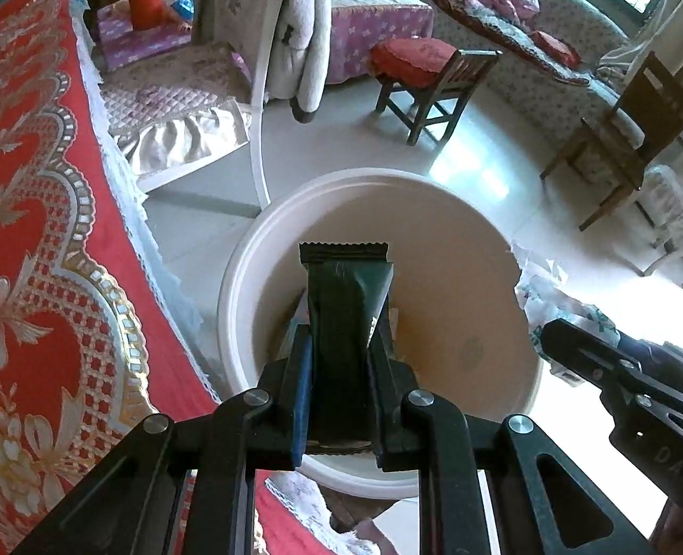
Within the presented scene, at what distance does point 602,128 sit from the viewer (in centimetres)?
112.7

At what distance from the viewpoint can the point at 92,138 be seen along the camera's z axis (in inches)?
8.36

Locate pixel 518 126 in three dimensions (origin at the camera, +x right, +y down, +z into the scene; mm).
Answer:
(1028, -848, 1548)

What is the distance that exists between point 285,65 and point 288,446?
669 mm

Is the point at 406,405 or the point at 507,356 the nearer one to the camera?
the point at 406,405

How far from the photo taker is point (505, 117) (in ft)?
5.145

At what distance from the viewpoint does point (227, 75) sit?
0.646 metres

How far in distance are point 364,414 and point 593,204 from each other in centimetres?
197.6

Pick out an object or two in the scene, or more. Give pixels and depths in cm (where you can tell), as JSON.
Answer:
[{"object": "cream bin", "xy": [245, 283], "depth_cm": 23.1}, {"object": "dark green wrapper", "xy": [345, 304], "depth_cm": 11.3}, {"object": "red cloth", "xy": [10, 256]}]

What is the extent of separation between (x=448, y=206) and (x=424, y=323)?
0.191 metres

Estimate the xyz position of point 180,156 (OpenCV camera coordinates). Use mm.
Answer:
(-333, -246, 586)

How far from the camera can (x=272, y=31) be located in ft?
1.536

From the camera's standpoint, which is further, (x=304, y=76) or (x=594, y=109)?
(x=594, y=109)

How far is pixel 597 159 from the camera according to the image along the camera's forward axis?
4.466ft

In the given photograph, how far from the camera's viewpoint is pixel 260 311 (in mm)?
304

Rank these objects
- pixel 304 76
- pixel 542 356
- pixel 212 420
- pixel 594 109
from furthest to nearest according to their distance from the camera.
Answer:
pixel 594 109, pixel 304 76, pixel 542 356, pixel 212 420

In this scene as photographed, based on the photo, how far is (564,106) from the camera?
52.55 inches

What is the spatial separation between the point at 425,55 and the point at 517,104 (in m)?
0.973
